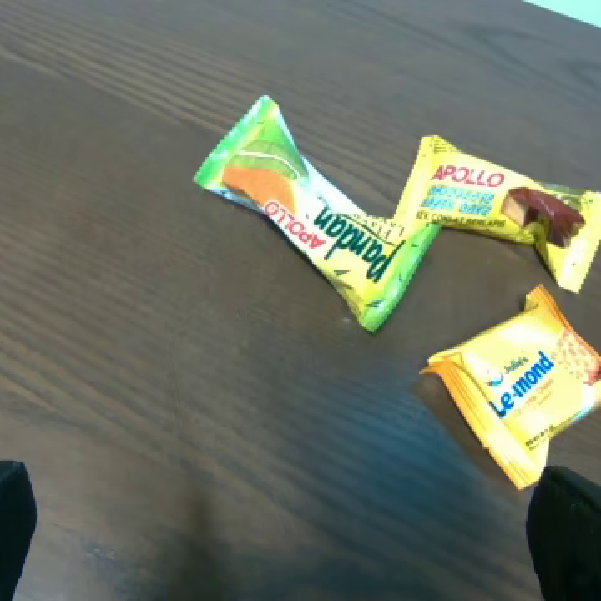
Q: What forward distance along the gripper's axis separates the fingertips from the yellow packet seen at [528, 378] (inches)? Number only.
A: 4
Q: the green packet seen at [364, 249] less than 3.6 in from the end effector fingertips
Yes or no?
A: No
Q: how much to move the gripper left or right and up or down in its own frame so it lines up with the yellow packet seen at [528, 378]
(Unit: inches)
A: 4 to the right, 2 down
